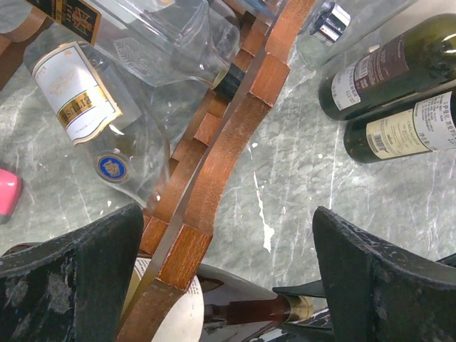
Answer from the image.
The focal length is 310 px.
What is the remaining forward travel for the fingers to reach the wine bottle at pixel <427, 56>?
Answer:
21.9 centimeters.
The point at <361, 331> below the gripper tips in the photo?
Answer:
Yes.
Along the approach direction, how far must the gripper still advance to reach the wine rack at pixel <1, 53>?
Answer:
20.7 centimeters.
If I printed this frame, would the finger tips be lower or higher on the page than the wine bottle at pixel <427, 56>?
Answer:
Lower.
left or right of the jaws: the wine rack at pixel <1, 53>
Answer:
Left.
